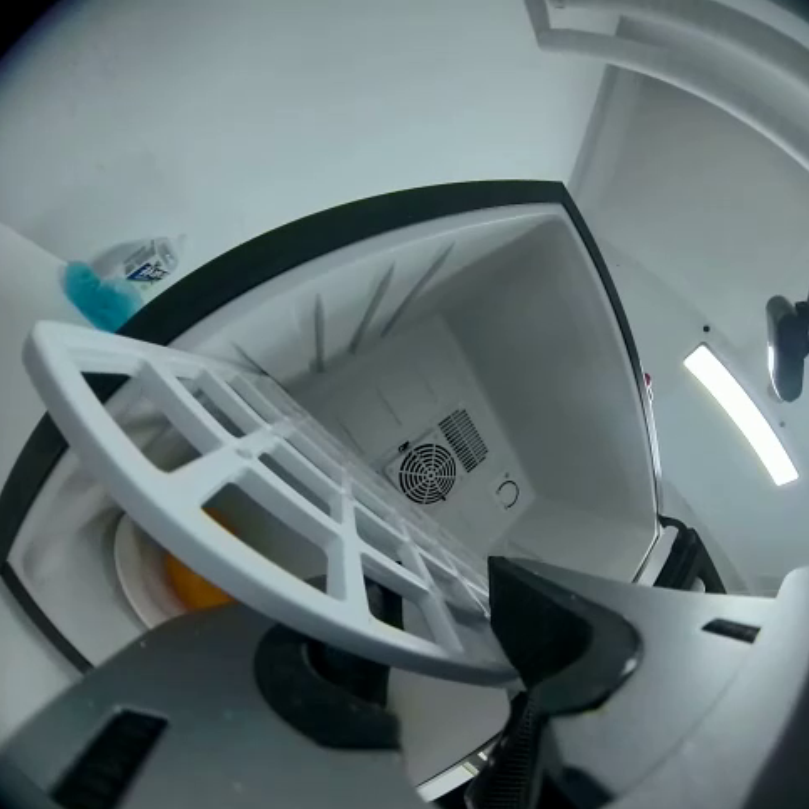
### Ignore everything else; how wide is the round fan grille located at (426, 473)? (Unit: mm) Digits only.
79

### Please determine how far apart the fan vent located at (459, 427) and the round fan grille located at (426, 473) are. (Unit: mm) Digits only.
79

